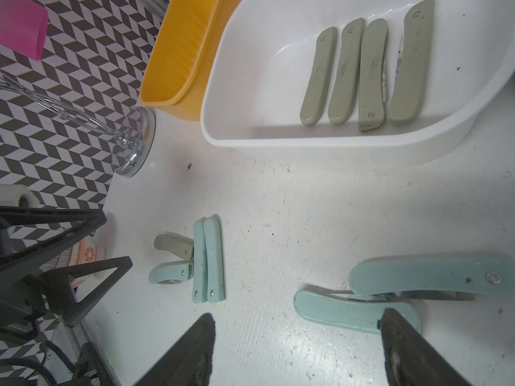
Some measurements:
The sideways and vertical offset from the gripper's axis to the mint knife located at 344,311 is 4 cm right and 6 cm down.
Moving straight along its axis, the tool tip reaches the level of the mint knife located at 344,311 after 5 cm.
